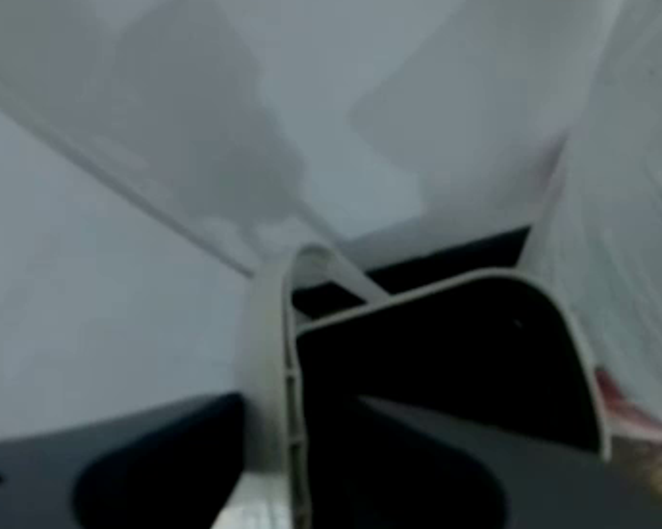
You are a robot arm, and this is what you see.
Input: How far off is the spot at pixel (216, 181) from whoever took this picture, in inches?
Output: 9.0
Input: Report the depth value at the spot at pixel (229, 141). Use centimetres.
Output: 19.9
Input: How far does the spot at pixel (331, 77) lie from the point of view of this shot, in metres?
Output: 0.168
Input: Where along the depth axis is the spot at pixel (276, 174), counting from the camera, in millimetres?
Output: 233
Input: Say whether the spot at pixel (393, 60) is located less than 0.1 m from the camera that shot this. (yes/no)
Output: no
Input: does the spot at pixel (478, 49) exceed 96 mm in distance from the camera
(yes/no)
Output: yes
